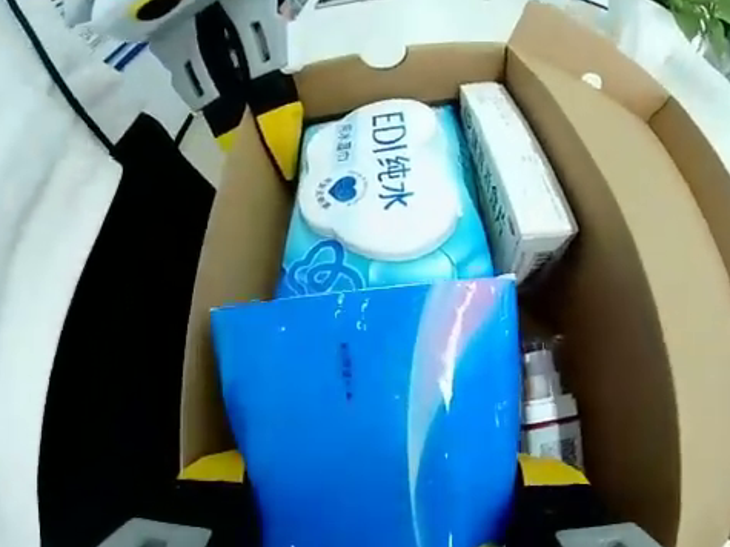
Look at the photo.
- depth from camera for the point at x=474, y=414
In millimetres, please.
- Roughly 73mm
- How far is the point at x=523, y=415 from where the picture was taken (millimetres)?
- Roughly 120mm
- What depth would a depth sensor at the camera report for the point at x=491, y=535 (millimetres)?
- Roughly 64mm
